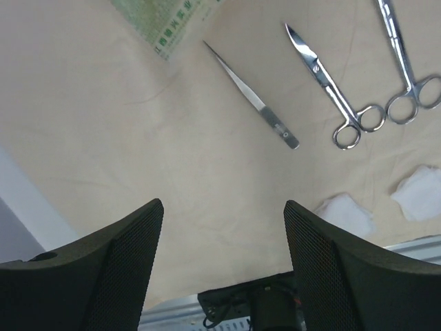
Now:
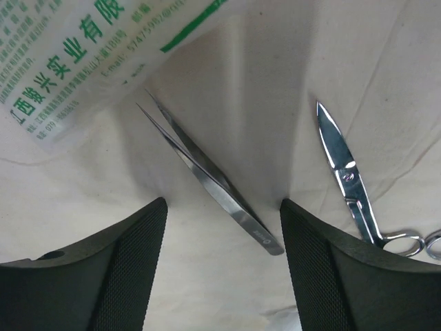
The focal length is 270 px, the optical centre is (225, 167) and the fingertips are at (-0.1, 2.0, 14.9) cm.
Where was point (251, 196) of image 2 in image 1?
[268, 96]
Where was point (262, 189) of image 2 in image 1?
[273, 89]
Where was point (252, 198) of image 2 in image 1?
[269, 97]
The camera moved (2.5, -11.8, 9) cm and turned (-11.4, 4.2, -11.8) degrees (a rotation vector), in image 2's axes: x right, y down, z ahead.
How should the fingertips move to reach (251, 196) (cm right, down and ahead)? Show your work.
Match in image 1: (268, 96)
Lens distortion: small
Corrected for the turn = (268, 96) rotated by (11.4, -4.2, 11.8) degrees = (270, 45)
Parallax in y = 45 - 196 = -151 px
Pixels from centre = 45 - 167 = -122 px
Depth = (focal length * move down - pixels from centre * move ahead) / parallax = (270 * (-11.8) - (-122) * 9) / (-151) = (-3186 - (-1098)) / (-151) = -2088 / (-151) = 13.8 cm
Right of the camera = (x - centre x) * depth / focal length = (251 - 225) * 13.8 / 270 = 1.3 cm
Down from the camera = (y - centre y) * depth / focal length = (196 - 167) * 13.8 / 270 = 1.5 cm
Offset = (right, down, depth) - fingertips = (1.3, 1.5, 13.8) - (-0.1, 2.0, 14.9) = (1.4, -0.5, -1.1) cm
Would closing now pinch that exact spot? maybe
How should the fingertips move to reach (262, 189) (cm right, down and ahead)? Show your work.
Match in image 1: (273, 89)
Lens distortion: small
Corrected for the turn = (273, 89) rotated by (11.4, -4.2, 11.8) degrees = (277, 39)
Parallax in y = 39 - 189 = -150 px
Pixels from centre = 39 - 167 = -128 px
Depth = (focal length * move down - pixels from centre * move ahead) / parallax = (270 * (-11.8) - (-128) * 9) / (-150) = (-3186 - (-1152)) / (-150) = -2034 / (-150) = 13.6 cm
Right of the camera = (x - centre x) * depth / focal length = (262 - 225) * 13.6 / 270 = 1.9 cm
Down from the camera = (y - centre y) * depth / focal length = (189 - 167) * 13.6 / 270 = 1.1 cm
Offset = (right, down, depth) - fingertips = (1.9, 1.1, 13.6) - (-0.1, 2.0, 14.9) = (2.0, -0.9, -1.3) cm
Would closing now pinch that exact spot? maybe
